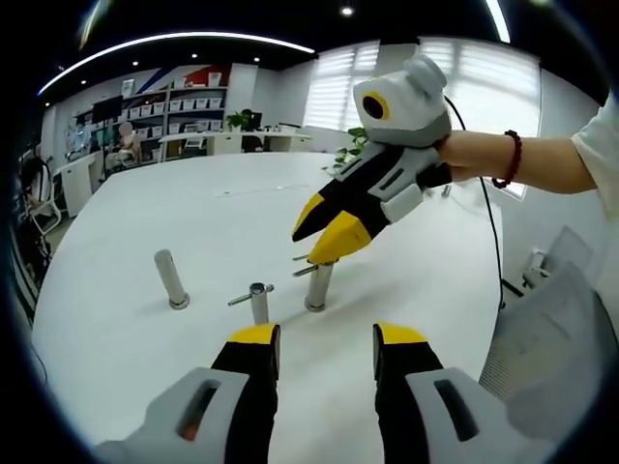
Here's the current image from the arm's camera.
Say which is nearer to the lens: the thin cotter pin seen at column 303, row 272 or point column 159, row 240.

The thin cotter pin seen at column 303, row 272

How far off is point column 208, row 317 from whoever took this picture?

17.4 centimetres

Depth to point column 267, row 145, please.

379.0 centimetres

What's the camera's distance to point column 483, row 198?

120.4 centimetres

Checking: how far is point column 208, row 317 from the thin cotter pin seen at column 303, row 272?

11.3 centimetres

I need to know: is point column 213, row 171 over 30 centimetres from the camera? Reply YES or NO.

YES

